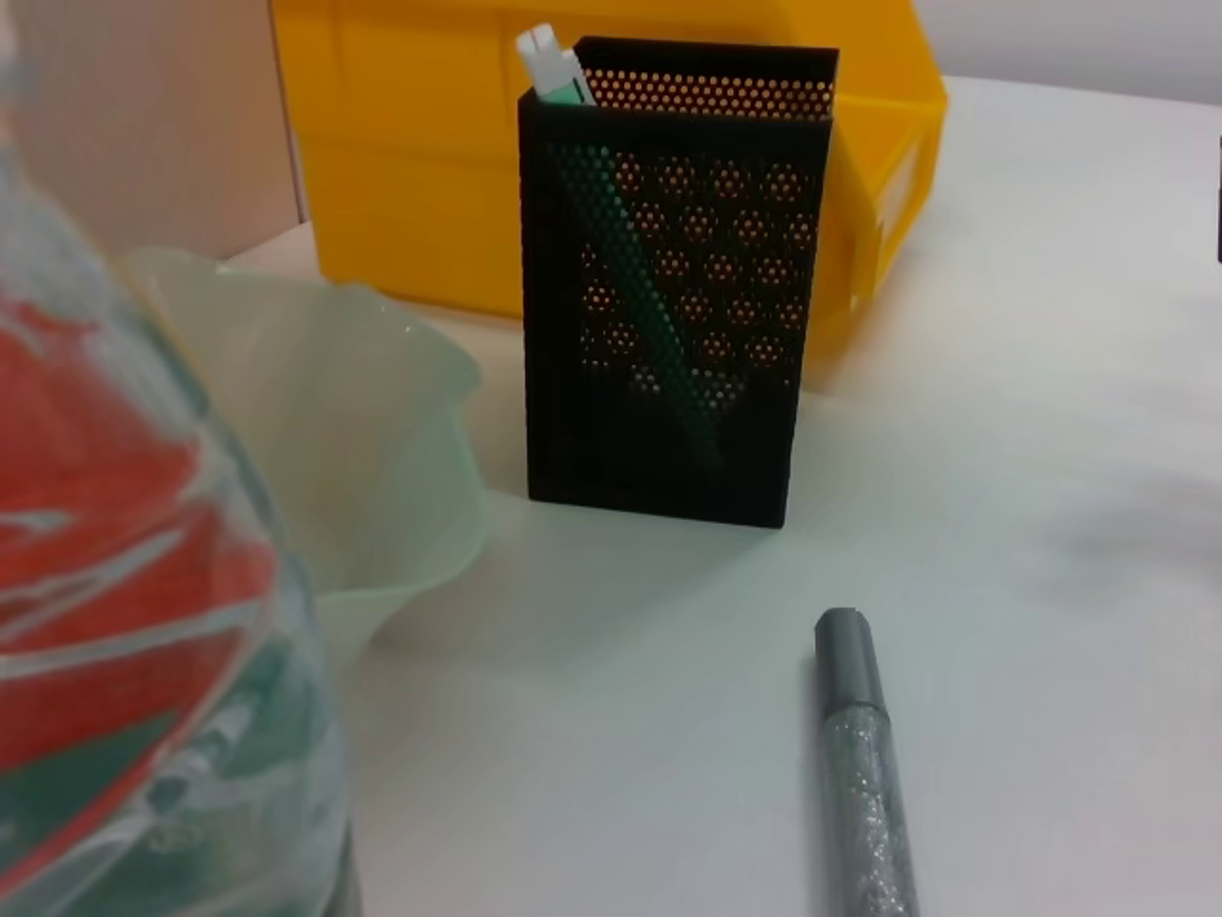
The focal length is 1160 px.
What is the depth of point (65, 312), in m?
0.086
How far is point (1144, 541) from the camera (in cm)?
31.1
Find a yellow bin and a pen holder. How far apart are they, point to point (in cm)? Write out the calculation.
Yellow bin: pixel (421, 136), depth: about 39.6 cm
Pen holder: pixel (667, 285), depth: about 28.5 cm
Offset in the image plane: about 10.2 cm
Depth offset = 39.6 - 28.5 = 11.1 cm
Distance = sqrt(offset in the image plane^2 + depth offset^2) = sqrt(10.2^2 + 11.1^2) = 15.1 cm
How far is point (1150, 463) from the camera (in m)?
0.344
